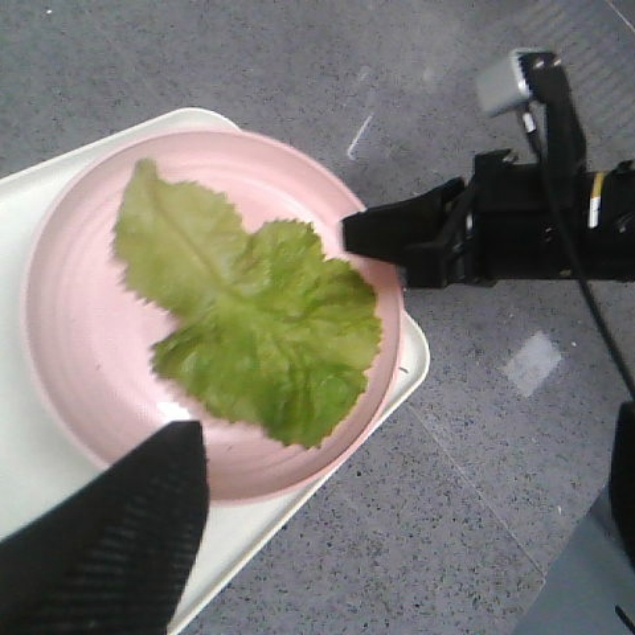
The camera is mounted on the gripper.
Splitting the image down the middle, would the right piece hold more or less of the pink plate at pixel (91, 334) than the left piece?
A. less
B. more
A
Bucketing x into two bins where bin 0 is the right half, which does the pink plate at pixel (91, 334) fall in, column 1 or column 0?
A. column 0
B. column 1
B
